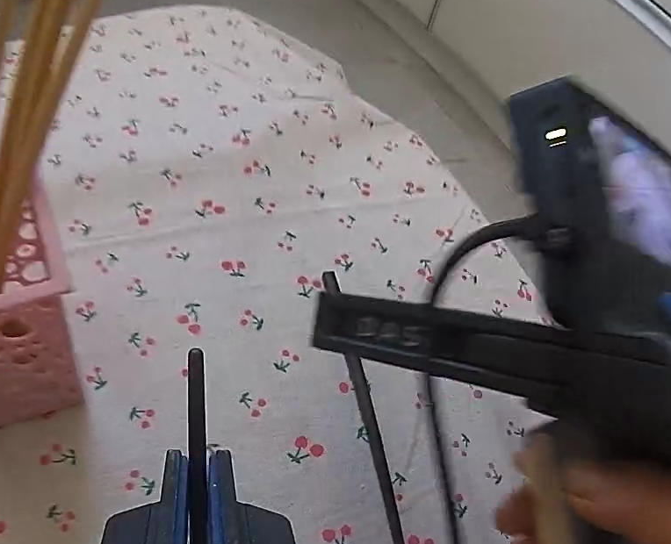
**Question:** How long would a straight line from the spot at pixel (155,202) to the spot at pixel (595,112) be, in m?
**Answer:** My estimate is 0.248 m.

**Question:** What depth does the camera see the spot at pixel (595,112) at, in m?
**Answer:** The spot at pixel (595,112) sits about 0.148 m away.

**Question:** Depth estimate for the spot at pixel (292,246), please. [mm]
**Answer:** I'd say 321 mm.

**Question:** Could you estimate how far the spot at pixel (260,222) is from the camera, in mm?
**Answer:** The spot at pixel (260,222) sits about 324 mm away.

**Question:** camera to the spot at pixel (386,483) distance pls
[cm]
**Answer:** That's 24.7 cm.

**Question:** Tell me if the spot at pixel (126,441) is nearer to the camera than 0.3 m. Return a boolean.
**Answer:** true

